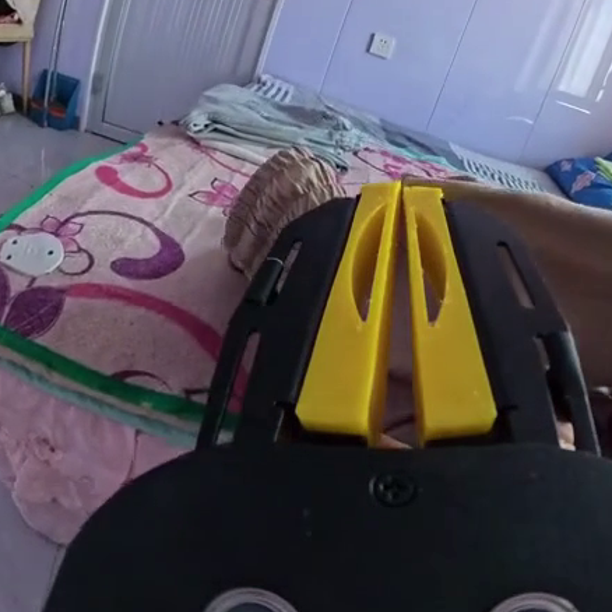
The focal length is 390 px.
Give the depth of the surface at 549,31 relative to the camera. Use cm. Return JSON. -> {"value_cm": 204.8}
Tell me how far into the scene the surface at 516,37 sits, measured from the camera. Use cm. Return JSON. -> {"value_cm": 212.3}
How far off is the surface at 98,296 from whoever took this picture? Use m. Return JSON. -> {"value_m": 0.563}
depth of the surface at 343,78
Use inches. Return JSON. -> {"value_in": 97.8}
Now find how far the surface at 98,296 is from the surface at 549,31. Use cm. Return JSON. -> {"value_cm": 327.9}
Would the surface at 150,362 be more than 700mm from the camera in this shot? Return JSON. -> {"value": false}
